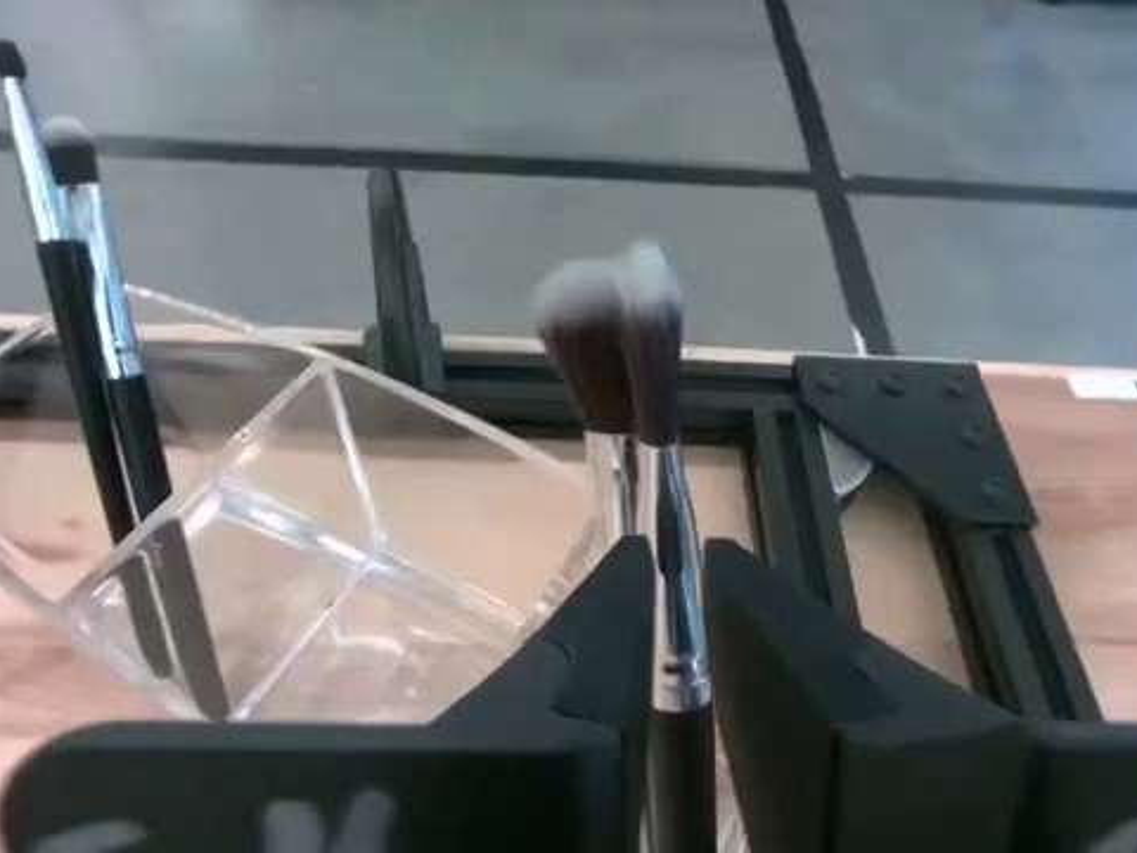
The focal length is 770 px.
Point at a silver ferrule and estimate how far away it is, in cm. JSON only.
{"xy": [666, 520], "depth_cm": 11.2}
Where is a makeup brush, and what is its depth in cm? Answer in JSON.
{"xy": [683, 761], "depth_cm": 11.3}
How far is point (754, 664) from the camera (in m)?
0.08
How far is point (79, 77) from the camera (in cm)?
186.0
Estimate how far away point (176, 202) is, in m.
1.60
